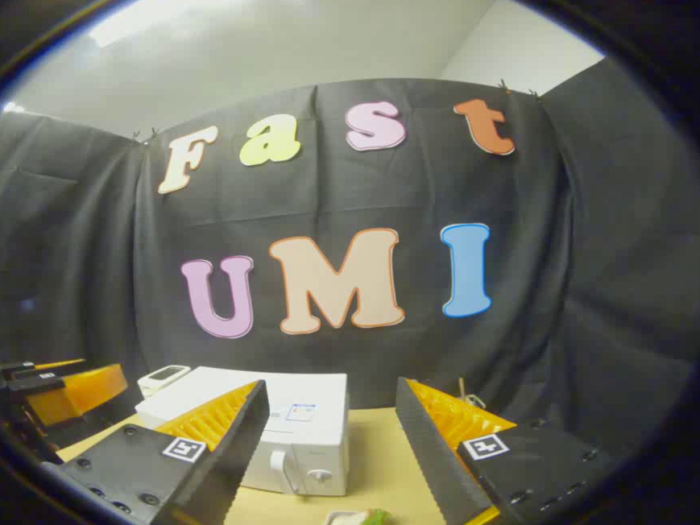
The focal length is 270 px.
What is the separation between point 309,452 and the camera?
11.46 inches

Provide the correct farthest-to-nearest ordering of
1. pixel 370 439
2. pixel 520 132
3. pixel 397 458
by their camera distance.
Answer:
pixel 520 132, pixel 370 439, pixel 397 458

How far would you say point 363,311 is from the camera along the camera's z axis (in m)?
0.723

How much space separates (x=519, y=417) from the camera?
669mm

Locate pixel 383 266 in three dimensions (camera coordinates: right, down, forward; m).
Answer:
(0.092, 0.013, 0.712)

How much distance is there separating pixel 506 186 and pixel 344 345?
77.0 cm

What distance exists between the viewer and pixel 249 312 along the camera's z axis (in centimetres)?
76.1

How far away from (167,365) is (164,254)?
533 millimetres

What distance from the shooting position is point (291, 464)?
0.943 ft

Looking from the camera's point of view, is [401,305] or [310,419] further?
[401,305]

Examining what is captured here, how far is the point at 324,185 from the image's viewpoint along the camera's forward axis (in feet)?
2.443

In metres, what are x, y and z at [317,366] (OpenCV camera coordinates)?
(-0.097, 0.369, 0.742)

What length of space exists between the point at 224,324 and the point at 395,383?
0.608 meters

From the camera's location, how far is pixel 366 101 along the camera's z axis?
2.467 ft

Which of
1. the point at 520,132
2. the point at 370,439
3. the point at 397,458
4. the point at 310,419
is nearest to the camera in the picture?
the point at 310,419

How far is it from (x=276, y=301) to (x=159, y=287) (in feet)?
1.777

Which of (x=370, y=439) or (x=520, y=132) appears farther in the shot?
(x=520, y=132)

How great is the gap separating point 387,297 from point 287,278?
0.970ft

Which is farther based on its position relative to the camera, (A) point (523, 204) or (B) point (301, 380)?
(A) point (523, 204)

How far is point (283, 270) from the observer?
74.3 cm

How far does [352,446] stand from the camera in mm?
533

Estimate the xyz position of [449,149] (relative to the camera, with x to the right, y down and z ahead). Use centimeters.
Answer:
(32.0, -40.7, 70.1)

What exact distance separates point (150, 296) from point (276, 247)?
0.649m
